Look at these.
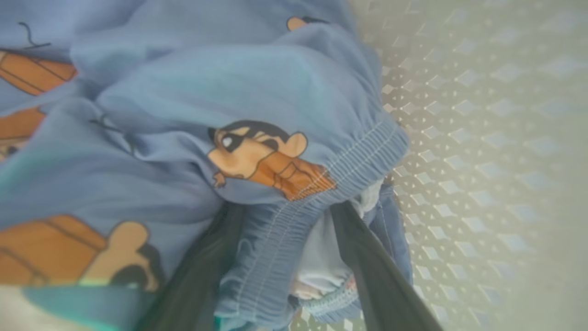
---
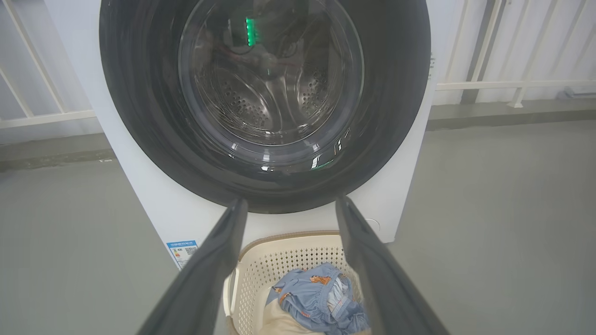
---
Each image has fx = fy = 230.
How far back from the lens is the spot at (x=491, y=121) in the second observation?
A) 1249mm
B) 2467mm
A) 1249mm
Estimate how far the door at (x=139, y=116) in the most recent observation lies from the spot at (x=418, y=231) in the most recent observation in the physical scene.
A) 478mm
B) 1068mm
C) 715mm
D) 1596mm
C) 715mm
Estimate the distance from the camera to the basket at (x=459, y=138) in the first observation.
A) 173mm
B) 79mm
A) 173mm
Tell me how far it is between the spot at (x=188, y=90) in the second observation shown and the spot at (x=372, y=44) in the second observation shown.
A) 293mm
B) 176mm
A) 293mm
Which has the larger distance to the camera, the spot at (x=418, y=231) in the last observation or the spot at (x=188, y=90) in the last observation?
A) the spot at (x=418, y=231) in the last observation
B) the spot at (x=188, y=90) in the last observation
A) the spot at (x=418, y=231) in the last observation
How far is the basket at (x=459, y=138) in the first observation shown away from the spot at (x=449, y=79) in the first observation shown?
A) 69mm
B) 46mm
B) 46mm
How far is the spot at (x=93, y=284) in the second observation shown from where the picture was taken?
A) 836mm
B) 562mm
B) 562mm
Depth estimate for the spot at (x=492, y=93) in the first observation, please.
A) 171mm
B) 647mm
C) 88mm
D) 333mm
A) 171mm
